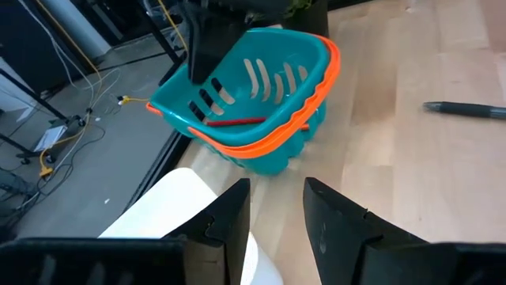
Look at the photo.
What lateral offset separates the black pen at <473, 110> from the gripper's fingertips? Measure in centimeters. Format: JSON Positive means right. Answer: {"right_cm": 19.9}
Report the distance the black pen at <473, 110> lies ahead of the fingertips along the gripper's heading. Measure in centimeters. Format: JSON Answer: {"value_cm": 14.5}
